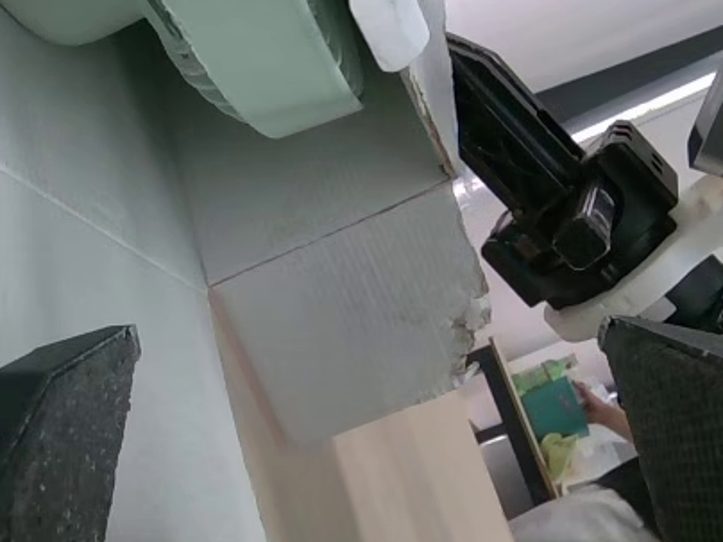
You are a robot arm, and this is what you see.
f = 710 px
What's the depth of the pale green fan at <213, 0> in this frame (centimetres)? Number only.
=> 13.5
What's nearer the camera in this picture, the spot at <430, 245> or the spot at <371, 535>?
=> spot at <430, 245>
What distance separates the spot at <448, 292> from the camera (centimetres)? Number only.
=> 21.5
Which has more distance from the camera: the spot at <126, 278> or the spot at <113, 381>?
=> spot at <126, 278>
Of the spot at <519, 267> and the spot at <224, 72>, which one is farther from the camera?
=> spot at <519, 267>
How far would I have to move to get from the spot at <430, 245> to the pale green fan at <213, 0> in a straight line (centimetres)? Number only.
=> 10.0
